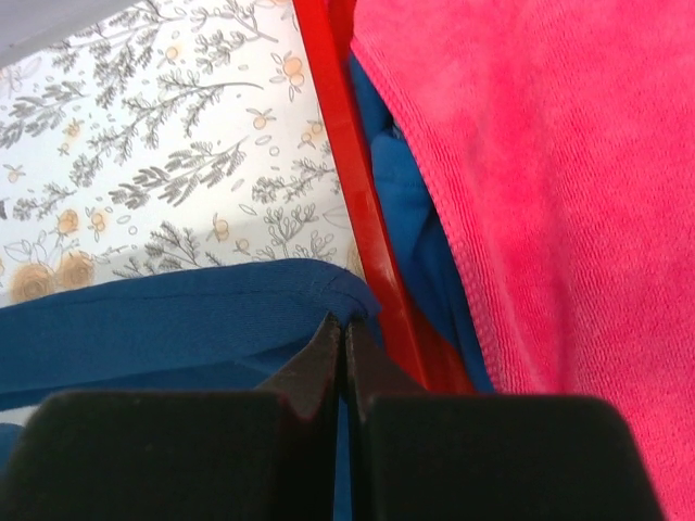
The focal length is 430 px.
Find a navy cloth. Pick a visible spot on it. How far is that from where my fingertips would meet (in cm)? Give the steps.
Where the fingertips would meet: pixel (343, 320), depth ≈ 14.9 cm
Navy cloth: pixel (414, 227), depth ≈ 17.0 cm
Forward = object depth - fingertip depth = 17.0 - 14.9 = 2.1 cm
Right of the fingertips ≈ 2.8 cm
Down from the fingertips ≈ -3.4 cm
Straight-line distance = √(forward² + right² + down²) = √(2.1² + 2.8² + (-3.4)²) = 4.9 cm
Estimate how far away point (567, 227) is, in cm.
15.7
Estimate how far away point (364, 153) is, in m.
0.185
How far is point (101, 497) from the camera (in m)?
0.029
